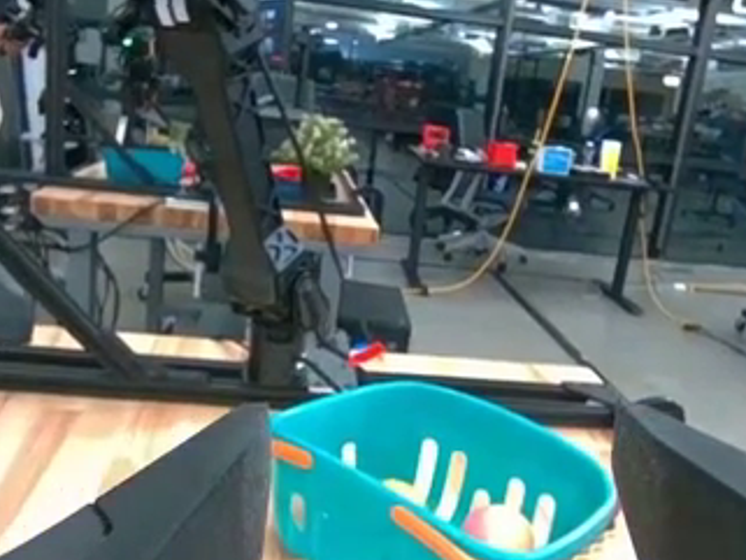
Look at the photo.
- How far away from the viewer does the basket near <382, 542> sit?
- approximately 44.9 cm
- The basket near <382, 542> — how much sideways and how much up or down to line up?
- left by 2.0 cm; down by 23.3 cm
